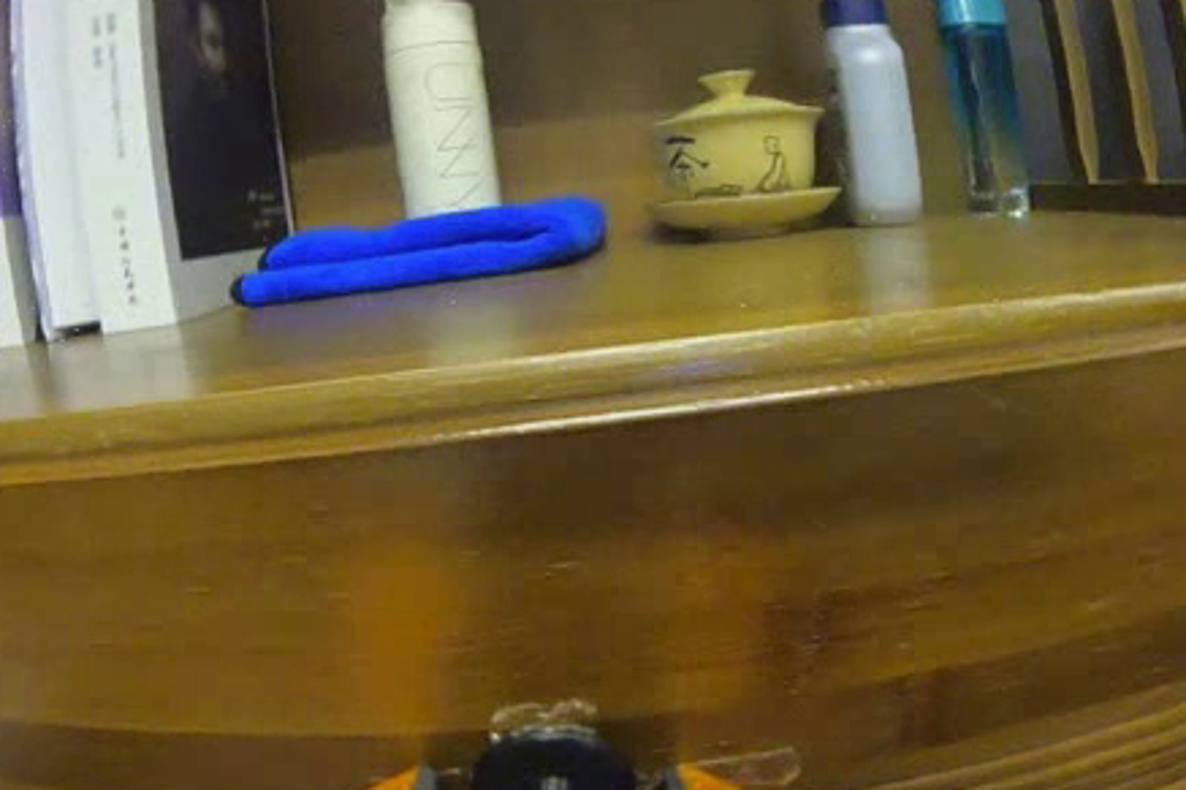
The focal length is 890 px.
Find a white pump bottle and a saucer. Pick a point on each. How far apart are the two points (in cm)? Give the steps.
White pump bottle: pixel (438, 74), depth ≈ 36.7 cm
Saucer: pixel (747, 218), depth ≈ 37.0 cm
Gap in the image plane ≈ 15.5 cm
Depth gap = 37.0 − 36.7 = 0.3 cm
Distance = √(gap in the image plane² + depth gap²) = √(15.5² + 0.3²) = 15.5 cm
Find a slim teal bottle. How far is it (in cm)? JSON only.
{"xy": [981, 90], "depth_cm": 38.0}
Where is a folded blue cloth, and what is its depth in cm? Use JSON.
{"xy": [424, 248], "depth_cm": 34.5}
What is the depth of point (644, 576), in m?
0.141
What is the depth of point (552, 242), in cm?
33.3
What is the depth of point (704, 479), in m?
0.138
